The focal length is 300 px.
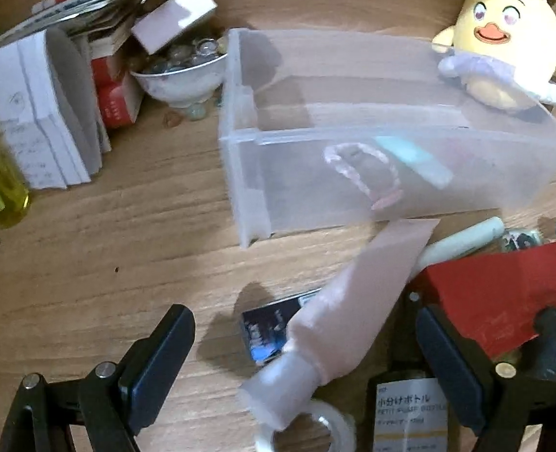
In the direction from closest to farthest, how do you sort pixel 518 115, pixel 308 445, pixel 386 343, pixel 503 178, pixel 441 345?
pixel 441 345, pixel 308 445, pixel 386 343, pixel 503 178, pixel 518 115

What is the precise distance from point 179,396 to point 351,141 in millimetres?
142

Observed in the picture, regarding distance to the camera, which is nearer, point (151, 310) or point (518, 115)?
point (151, 310)

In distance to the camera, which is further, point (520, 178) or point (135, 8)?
point (135, 8)

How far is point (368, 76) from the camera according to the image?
0.25 m

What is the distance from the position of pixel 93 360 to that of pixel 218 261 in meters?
0.10

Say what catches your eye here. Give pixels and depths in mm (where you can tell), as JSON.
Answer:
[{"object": "clear plastic bin", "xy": [374, 165]}, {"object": "yellow plush chick", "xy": [508, 53], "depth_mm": 212}, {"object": "pale pink tube", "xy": [345, 311], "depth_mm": 116}, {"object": "labelled pump bottle", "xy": [408, 438], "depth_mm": 80}, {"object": "red pouch", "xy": [505, 297], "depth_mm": 116}, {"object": "tape roll", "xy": [306, 445], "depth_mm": 107}]

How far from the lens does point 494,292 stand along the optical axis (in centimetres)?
12.0

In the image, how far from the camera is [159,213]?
190 millimetres

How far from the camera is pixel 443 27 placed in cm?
31.0

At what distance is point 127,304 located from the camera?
0.15 meters

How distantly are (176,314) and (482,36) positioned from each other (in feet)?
1.29

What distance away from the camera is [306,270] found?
163 mm

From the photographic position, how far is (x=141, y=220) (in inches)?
7.36

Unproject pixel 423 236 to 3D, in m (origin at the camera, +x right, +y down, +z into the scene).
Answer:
(0.080, 0.006, 0.152)

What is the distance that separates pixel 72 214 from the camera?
19.3cm

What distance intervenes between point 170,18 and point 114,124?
10.7 centimetres

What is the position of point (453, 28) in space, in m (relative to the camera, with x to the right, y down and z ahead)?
(0.235, -0.276, 0.293)
